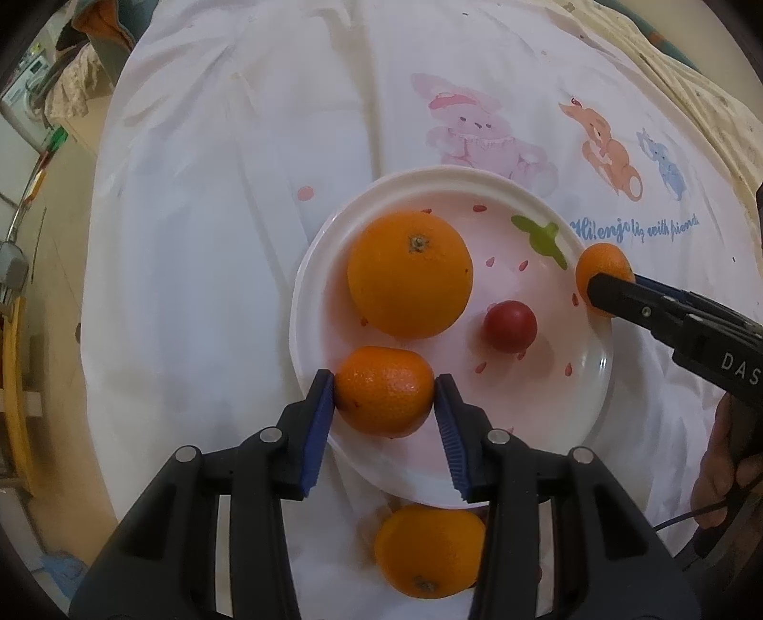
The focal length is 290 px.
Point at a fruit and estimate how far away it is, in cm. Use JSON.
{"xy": [409, 270], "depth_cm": 12.0}
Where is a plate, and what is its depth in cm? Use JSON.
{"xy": [544, 395], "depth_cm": 16.1}
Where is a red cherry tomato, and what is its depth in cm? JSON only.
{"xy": [510, 325], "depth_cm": 15.0}
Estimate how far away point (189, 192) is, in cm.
15.0
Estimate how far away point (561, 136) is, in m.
0.21
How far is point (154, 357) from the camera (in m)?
0.12
